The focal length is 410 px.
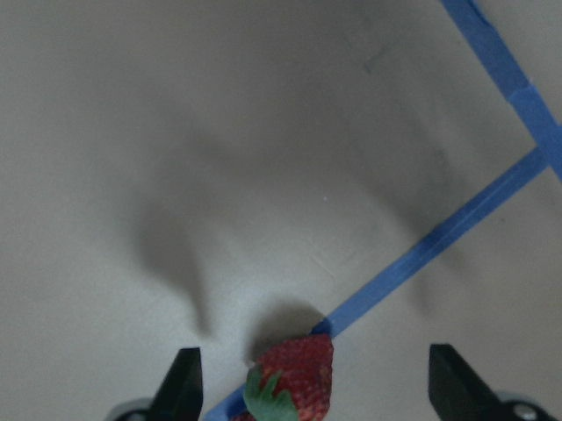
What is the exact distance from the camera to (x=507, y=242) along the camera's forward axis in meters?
0.159

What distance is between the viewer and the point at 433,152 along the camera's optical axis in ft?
0.476

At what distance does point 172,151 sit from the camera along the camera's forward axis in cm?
13.6

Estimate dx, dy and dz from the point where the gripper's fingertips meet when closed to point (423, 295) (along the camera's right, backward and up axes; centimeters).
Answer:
(4.4, -0.2, 2.5)

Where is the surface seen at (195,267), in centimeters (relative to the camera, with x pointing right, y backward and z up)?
(-3.2, -14.9, -2.0)

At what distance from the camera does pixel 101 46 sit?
0.125 meters

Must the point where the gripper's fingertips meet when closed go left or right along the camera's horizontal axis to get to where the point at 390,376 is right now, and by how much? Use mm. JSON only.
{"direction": "right", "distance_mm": 34}

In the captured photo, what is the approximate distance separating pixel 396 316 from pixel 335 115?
3.30 inches

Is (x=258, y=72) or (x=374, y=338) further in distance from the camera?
(x=374, y=338)

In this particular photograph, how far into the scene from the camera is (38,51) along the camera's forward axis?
0.124 metres

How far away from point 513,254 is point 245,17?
0.133 meters

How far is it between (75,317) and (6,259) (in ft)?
0.103

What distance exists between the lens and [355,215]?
14.9 cm

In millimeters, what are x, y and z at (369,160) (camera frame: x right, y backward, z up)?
(31, -144, 18)

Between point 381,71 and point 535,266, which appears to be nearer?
point 381,71

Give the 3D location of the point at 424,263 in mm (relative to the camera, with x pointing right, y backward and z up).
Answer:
(55, -158, -20)

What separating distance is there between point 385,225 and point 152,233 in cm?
8.4

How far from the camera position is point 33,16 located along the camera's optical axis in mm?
121

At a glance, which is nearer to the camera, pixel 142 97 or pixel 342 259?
pixel 142 97

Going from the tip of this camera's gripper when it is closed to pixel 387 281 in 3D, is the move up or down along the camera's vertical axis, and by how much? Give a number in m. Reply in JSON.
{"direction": "up", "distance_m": 0.030}

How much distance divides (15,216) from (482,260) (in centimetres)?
17.1

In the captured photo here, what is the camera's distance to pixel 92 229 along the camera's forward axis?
142mm

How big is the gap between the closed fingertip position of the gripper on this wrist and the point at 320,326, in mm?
13

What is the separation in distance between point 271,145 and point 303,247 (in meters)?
0.040

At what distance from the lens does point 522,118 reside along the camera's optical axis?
14.5 cm
